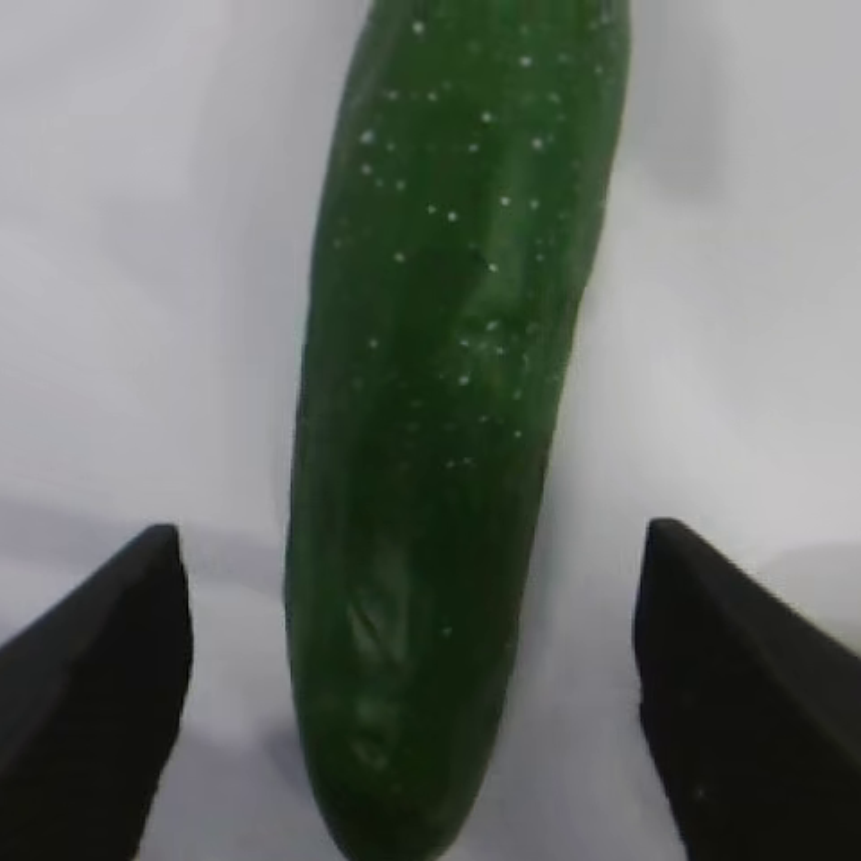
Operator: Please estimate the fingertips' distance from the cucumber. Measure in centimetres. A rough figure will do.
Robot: 3 cm.
